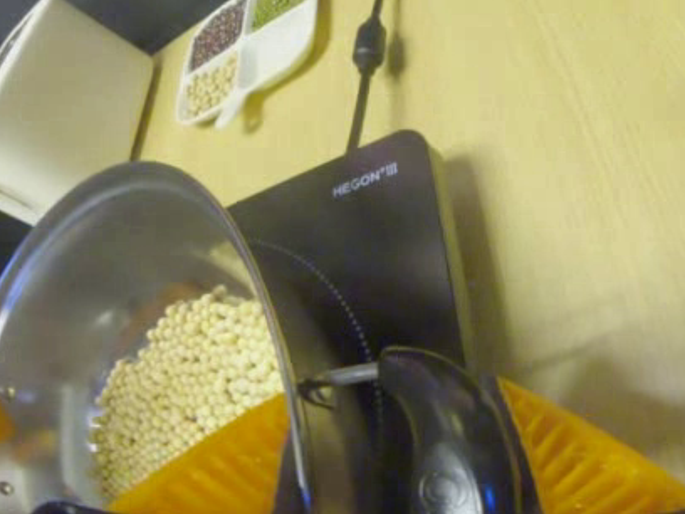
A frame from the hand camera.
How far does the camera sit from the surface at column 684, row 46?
21.1 cm
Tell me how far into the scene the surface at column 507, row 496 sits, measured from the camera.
9.4 cm
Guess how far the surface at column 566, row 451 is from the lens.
10.8 cm
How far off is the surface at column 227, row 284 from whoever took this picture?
24.1 cm
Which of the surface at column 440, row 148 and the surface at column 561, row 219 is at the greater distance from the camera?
the surface at column 440, row 148
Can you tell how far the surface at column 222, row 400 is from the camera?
22.4 cm
